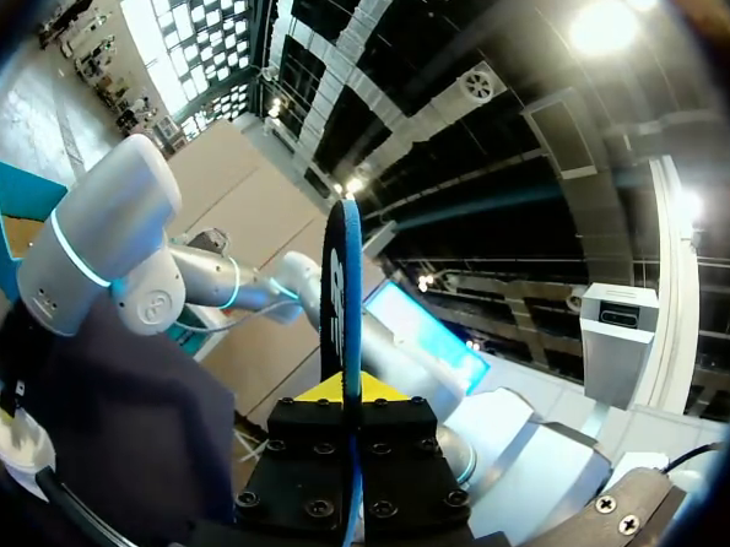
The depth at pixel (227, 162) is 205 cm.
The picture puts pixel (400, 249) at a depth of 810 cm.
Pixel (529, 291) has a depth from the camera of 545 cm.
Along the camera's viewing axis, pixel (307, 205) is 219 cm out.
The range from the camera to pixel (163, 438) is 37 cm.
